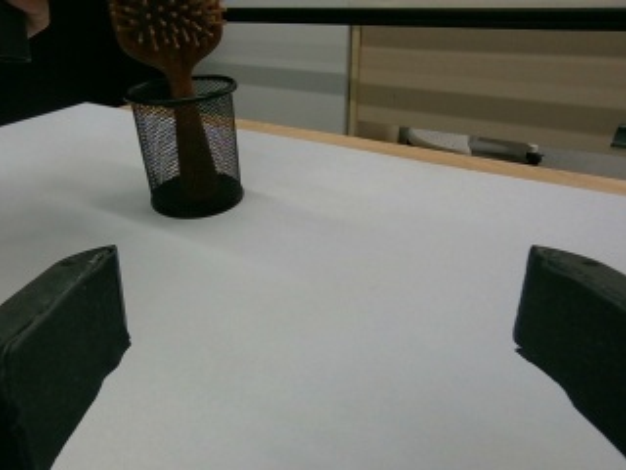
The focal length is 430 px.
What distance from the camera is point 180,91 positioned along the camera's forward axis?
1.102 feet

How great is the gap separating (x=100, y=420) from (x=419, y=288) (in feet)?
0.63

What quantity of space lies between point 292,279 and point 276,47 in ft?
4.85

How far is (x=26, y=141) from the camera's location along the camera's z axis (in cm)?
51.7

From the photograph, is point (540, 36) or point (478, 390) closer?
point (478, 390)

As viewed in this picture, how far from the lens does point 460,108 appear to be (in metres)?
1.42

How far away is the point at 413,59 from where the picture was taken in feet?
4.60

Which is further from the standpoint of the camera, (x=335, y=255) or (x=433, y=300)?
(x=335, y=255)

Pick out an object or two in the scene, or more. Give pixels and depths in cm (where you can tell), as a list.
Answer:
- mesh cup (190, 147)
- hairbrush (171, 38): 31.2 cm

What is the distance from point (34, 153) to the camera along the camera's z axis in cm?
48.0

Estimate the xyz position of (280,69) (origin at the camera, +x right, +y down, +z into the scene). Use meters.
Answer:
(-0.124, -0.625, 1.601)

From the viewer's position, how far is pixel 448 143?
6.375 feet

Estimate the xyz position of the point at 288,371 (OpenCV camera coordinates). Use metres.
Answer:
(-0.013, 0.069, 0.214)

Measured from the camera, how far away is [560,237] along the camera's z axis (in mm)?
324

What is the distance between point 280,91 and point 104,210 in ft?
4.56

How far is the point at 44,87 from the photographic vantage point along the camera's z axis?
1.00m

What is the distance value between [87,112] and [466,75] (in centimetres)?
113.6
